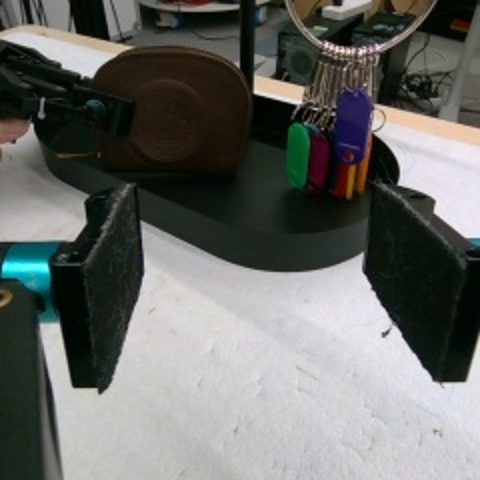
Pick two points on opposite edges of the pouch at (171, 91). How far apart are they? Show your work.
Physical size ≈ 8.5 cm
Edge pixels: (168, 170), (174, 46)
Apparent size = √((174 - 168)² + (170 - 46)²) = 124 px
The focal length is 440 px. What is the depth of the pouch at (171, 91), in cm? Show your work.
Depth = focal length × physical size / apparent size = 440 × 8.5 / 124 = 30.2 cm
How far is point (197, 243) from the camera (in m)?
0.27
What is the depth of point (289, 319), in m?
0.23
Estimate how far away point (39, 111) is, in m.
0.26
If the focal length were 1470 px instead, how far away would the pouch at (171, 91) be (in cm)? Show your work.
Depth = focal length × physical size / apparent size = 1470 × 8.5 / 124 = 100.8 cm
